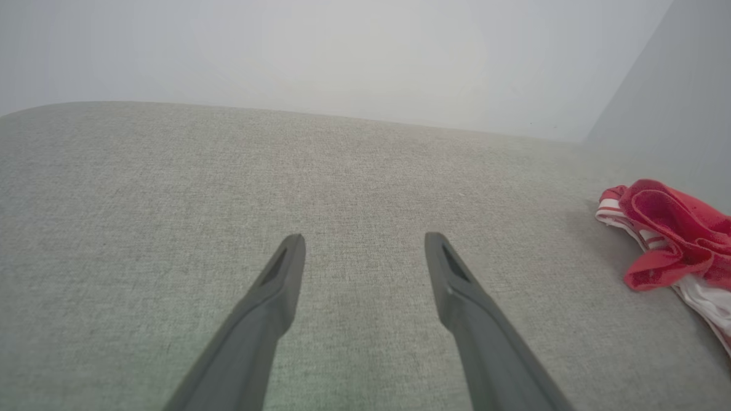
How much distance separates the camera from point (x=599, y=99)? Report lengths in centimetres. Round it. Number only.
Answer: 63
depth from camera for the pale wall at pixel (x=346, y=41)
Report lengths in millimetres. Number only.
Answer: 483
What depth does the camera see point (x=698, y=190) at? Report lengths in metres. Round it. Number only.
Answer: 0.37
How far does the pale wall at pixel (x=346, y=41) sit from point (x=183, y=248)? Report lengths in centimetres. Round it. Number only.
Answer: 43
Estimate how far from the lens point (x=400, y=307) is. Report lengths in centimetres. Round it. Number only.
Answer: 17
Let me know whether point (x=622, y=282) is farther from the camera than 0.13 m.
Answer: Yep
